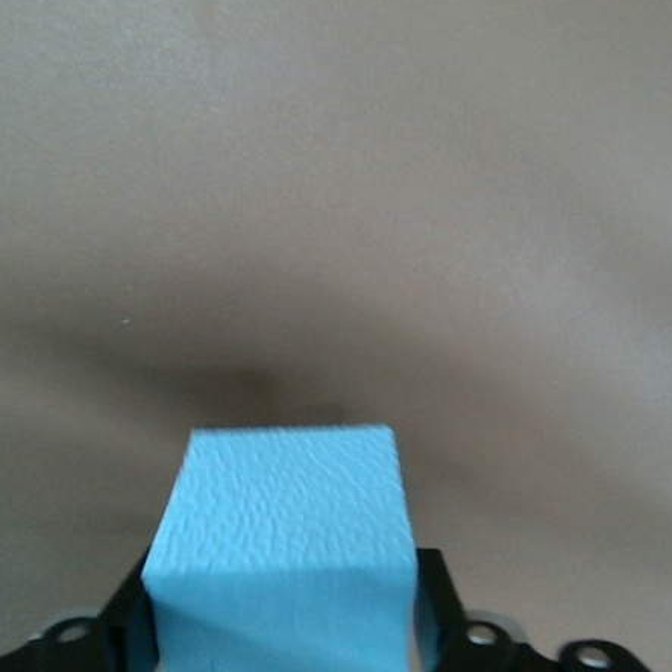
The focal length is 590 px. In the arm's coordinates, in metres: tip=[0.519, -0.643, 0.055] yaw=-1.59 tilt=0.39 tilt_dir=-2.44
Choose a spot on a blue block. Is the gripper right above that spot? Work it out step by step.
Blue block: at (278, 566)
Spot straight below the gripper: (295, 573)
Gap right in the image ≈ -0.009 m
Gap up in the image ≈ 0.028 m
Image right, in the arm's axes = (cos(yaw), sin(yaw)) = (cos(-1.59), sin(-1.59)) = (-0.019, -1.000)
Image up, in the arm's axes = (-sin(yaw), cos(yaw)) = (1.000, -0.019)
Move = gap right * image right + gap up * image up = -0.009 * (-0.019, -1.000) + 0.028 * (1.000, -0.019) = (0.028, 0.008) m
Goal = tip + move = (0.519, -0.643) + (0.028, 0.008) = (0.547, -0.635) m
Distance to move = sqrt(0.028^2 + 0.008^2) = 0.029 m
Lined up (within 0.02 m)? 0.029 >= 0.02, so no
